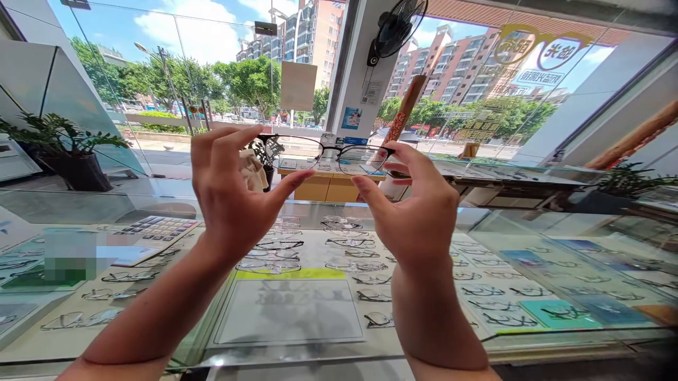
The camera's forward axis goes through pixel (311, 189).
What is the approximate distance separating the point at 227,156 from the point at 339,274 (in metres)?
0.66

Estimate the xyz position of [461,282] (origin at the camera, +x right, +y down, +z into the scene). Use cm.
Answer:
(55.7, 46.1, 61.3)

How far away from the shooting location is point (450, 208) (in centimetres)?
14.0

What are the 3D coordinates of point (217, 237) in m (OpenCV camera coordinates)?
(-0.087, 0.058, 0.153)

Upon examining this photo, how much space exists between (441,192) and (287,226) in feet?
1.56

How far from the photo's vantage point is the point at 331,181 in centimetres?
193.5

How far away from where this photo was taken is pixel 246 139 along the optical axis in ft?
0.45

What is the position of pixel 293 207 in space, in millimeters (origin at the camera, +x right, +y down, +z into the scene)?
(-258, 325, 2317)

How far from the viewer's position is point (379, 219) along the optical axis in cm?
16.4

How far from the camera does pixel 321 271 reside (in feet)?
1.97

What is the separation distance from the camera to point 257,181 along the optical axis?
0.19 meters

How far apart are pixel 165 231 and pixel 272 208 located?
1.563ft

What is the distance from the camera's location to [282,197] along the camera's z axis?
0.17 metres

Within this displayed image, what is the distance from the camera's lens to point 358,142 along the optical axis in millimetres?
2078

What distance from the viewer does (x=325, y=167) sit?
6.245 feet

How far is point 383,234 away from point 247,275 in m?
0.58
